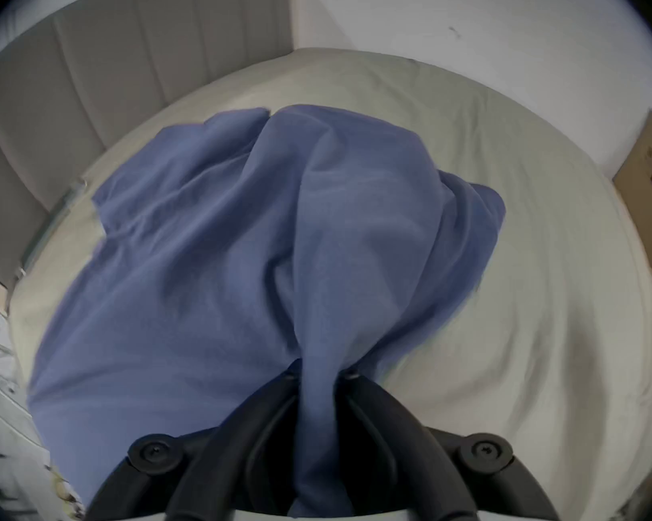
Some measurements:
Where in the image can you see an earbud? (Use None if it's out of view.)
None
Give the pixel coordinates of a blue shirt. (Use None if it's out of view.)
x=225, y=249
